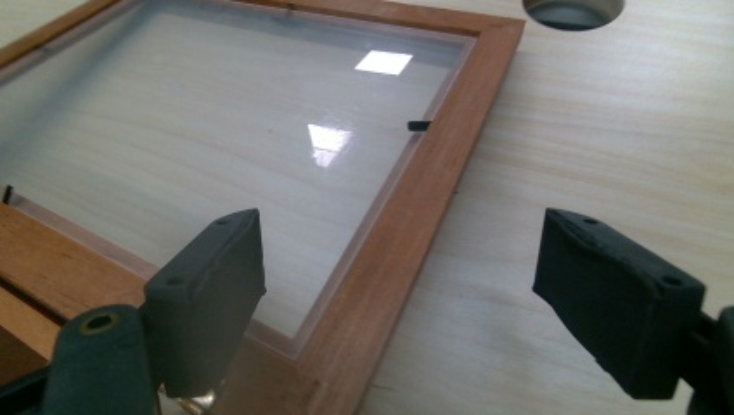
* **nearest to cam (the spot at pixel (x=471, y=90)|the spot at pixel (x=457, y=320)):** the spot at pixel (x=457, y=320)
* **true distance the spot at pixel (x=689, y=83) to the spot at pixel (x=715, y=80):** 0.4 inches
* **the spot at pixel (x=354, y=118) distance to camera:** 7.3 inches
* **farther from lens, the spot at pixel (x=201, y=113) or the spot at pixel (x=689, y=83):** the spot at pixel (x=201, y=113)
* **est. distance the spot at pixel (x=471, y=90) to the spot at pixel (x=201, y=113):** 5.6 inches
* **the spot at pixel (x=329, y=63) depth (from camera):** 8.1 inches
